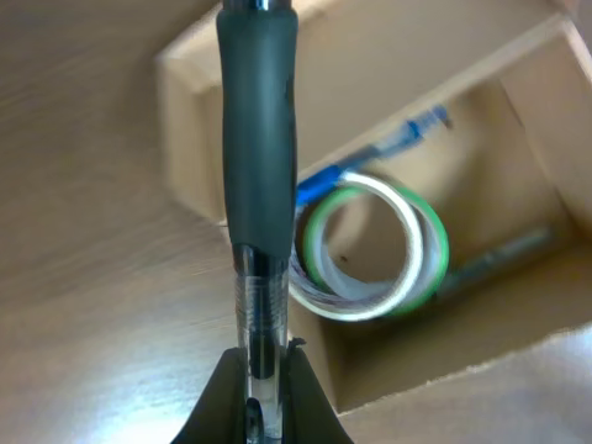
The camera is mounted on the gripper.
depth at the point at (496, 62)	195 millimetres.
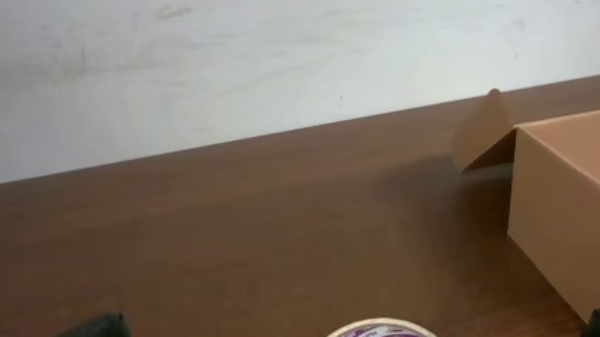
depth at the point at (39, 43)	553 millimetres.
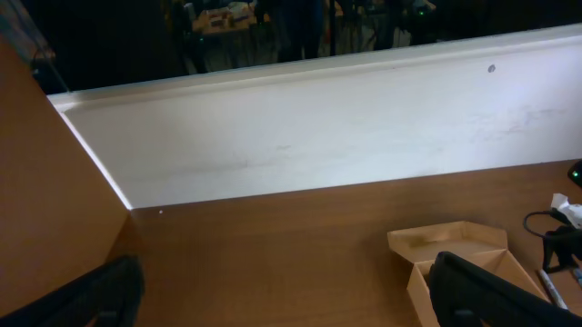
depth at the point at (367, 217)	817 millimetres.
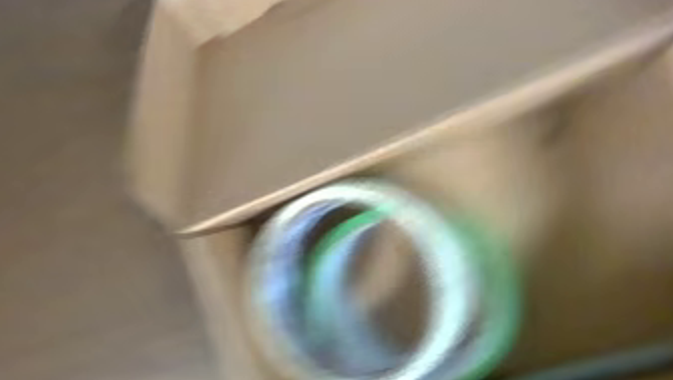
depth at the point at (55, 181)	409 millimetres.
